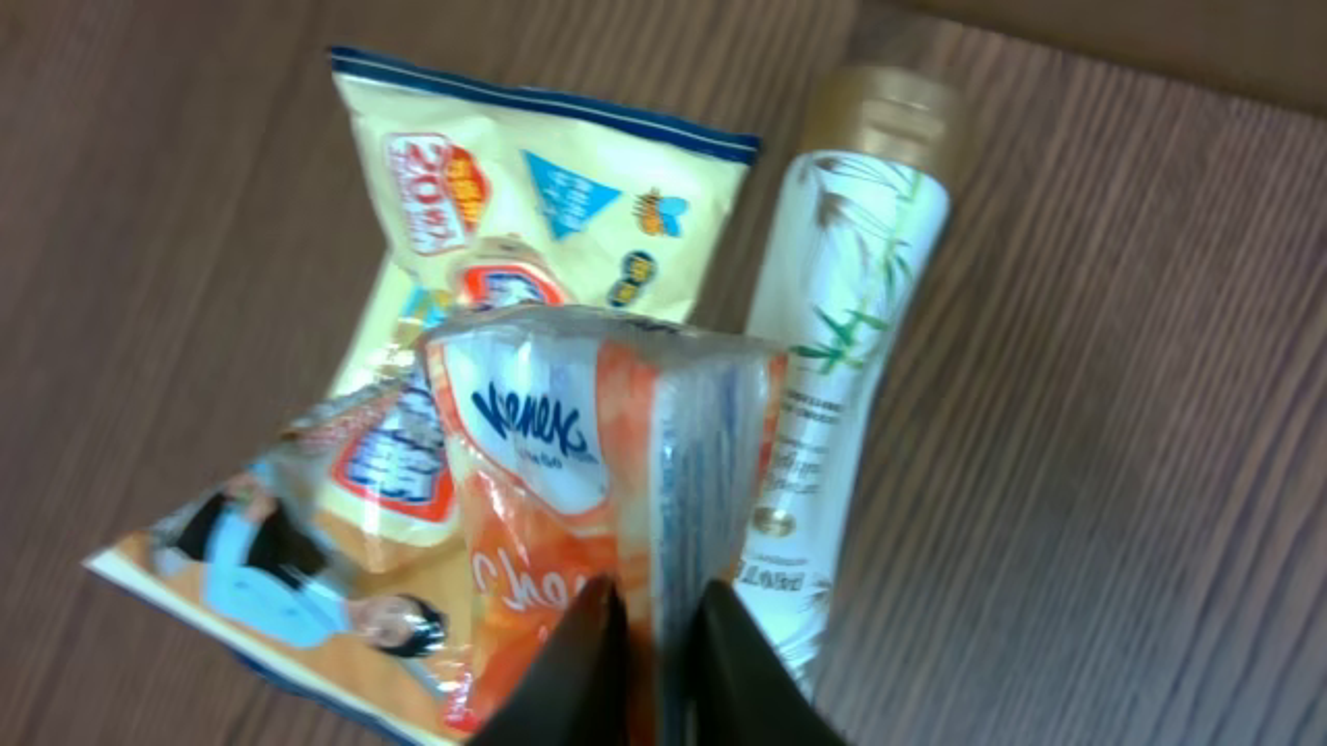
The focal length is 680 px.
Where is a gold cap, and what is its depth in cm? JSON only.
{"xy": [892, 115], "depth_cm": 18.2}
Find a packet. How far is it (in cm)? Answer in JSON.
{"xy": [550, 193], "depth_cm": 20.9}
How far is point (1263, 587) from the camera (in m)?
0.20
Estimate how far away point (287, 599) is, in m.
0.19
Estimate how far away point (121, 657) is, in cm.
26.5
